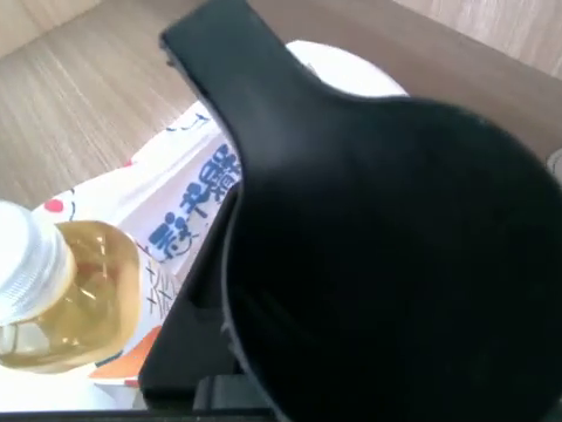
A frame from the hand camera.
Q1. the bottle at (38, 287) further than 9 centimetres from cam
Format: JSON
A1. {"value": true}

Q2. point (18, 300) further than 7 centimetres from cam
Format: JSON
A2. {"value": true}

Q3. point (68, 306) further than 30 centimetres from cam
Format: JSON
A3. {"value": false}

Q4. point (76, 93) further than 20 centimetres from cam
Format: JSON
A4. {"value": true}

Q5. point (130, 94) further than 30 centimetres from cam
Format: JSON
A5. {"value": true}

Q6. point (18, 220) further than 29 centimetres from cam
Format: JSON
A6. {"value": false}

